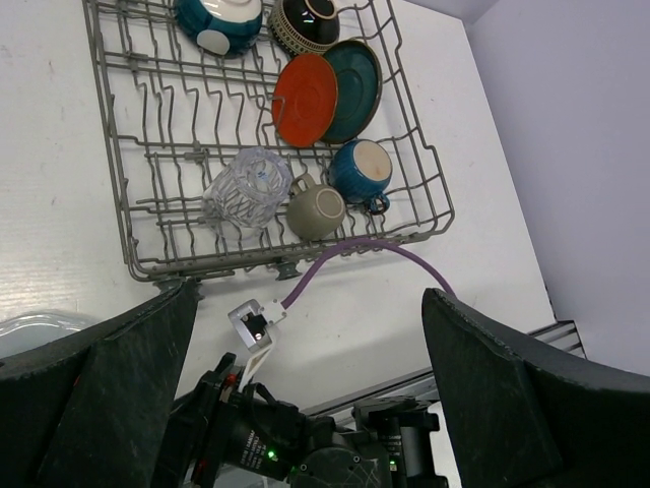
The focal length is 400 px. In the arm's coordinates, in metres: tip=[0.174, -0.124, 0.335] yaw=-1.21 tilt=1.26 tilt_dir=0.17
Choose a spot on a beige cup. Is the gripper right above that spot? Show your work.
Beige cup: at (317, 207)
Where the gripper would land: (158, 347)
Error right in the picture ≈ 0.148 m
Error up in the picture ≈ 0.170 m
Picture right, in the arm's axes = (cos(yaw), sin(yaw)) = (cos(-1.21), sin(-1.21)) = (0.353, -0.936)
Picture up, in the arm's axes = (-sin(yaw), cos(yaw)) = (0.936, 0.353)
Move = error right · picture right + error up · picture up = 0.148 · (0.353, -0.936) + 0.170 · (0.936, 0.353) = (0.211, -0.079) m
Target = tip + move = (0.174, -0.124) + (0.211, -0.079) = (0.385, -0.203) m
Distance to move = √(0.211² + (-0.079)²) = 0.225 m
Lined up (within 0.02 m)? 0.225 ≥ 0.02, so no
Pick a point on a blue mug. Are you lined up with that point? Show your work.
Blue mug: at (362, 167)
Where the gripper would land: (158, 347)
Error right in the picture ≈ 0.209 m
Error up in the picture ≈ 0.240 m
Picture right, in the arm's axes = (cos(yaw), sin(yaw)) = (cos(-1.21), sin(-1.21)) = (0.353, -0.936)
Picture up, in the arm's axes = (-sin(yaw), cos(yaw)) = (0.936, 0.353)
Move = error right · picture right + error up · picture up = 0.209 · (0.353, -0.936) + 0.240 · (0.936, 0.353) = (0.298, -0.111) m
Target = tip + move = (0.174, -0.124) + (0.298, -0.111) = (0.472, -0.235) m
Distance to move = √(0.298² + (-0.111)²) = 0.318 m
Lined up (within 0.02 m)? 0.318 ≥ 0.02, so no
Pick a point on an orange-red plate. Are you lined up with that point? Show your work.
Orange-red plate: at (306, 96)
Where the gripper would land: (158, 347)
Error right in the picture ≈ 0.125 m
Error up in the picture ≈ 0.322 m
Picture right, in the arm's axes = (cos(yaw), sin(yaw)) = (cos(-1.21), sin(-1.21)) = (0.353, -0.936)
Picture up, in the arm's axes = (-sin(yaw), cos(yaw)) = (0.936, 0.353)
Move = error right · picture right + error up · picture up = 0.125 · (0.353, -0.936) + 0.322 · (0.936, 0.353) = (0.346, -0.003) m
Target = tip + move = (0.174, -0.124) + (0.346, -0.003) = (0.520, -0.127) m
Distance to move = √(0.346² + (-0.003)²) = 0.346 m
Lined up (within 0.02 m)? 0.346 ≥ 0.02, so no
